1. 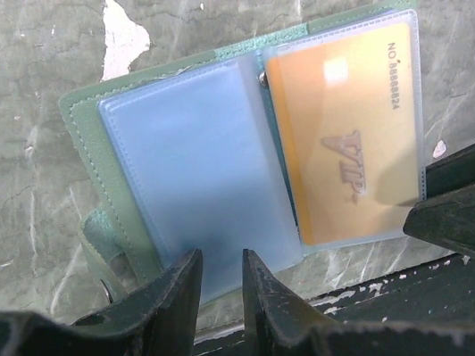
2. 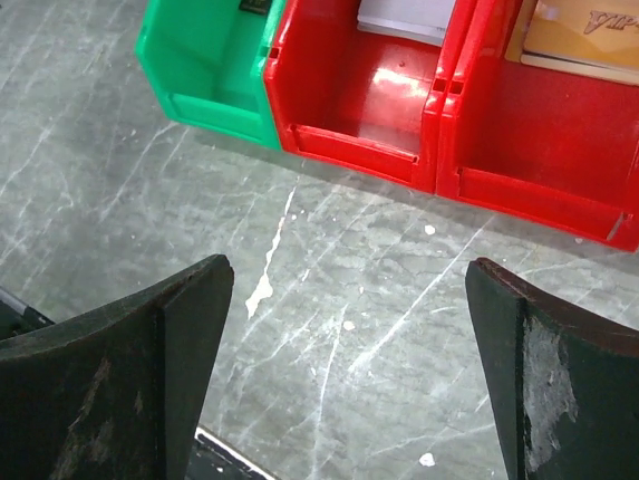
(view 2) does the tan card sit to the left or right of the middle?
right
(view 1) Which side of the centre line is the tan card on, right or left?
right
